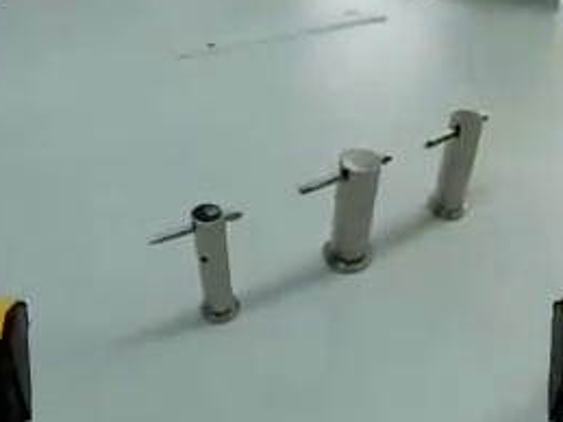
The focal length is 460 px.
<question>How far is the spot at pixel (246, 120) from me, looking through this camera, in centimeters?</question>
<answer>About 36.1cm from the camera.</answer>
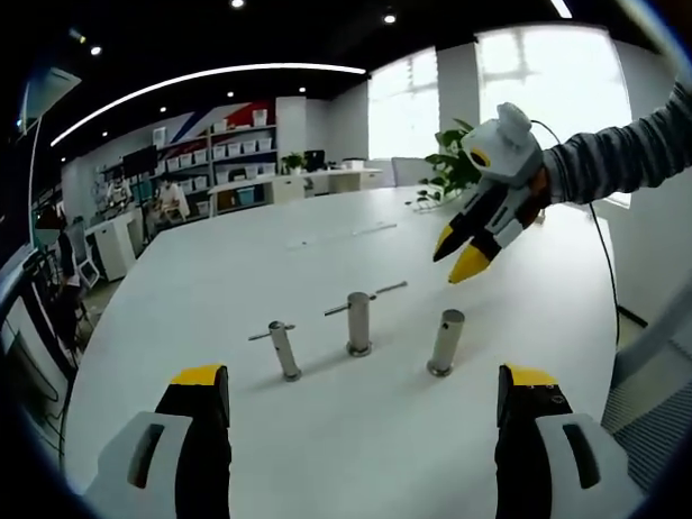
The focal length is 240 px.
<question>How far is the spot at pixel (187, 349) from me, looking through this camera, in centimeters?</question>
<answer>About 22.5cm from the camera.</answer>
